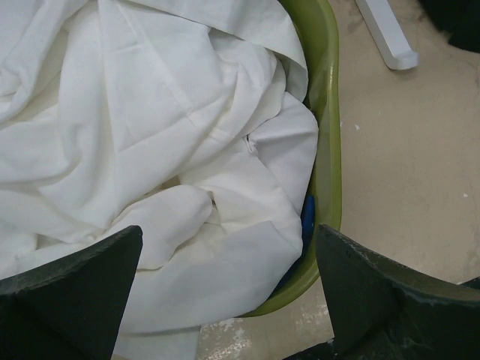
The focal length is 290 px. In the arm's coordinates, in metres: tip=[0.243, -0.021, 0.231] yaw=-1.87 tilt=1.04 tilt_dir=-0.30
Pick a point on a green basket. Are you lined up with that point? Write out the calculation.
Green basket: at (312, 16)
Where the gripper would land if it went straight down: (230, 234)
Offset right in the image ~ 0.066 m
Offset up in the image ~ 0.176 m
Image right, in the arm's axes = (cos(yaw), sin(yaw)) = (cos(-1.87), sin(-1.87)) = (-0.295, -0.956)
Image up, in the arm's axes = (-sin(yaw), cos(yaw)) = (0.956, -0.295)
Move = offset right * image right + offset up * image up = 0.066 * (-0.295, -0.956) + 0.176 * (0.956, -0.295) = (0.149, -0.115) m
New position = tip + move = (0.243, -0.021) + (0.149, -0.115) = (0.392, -0.136) m
Distance to move = sqrt(0.149**2 + (-0.115)**2) = 0.188 m
Lined up (within 0.02 m)? 0.188 >= 0.02, so no
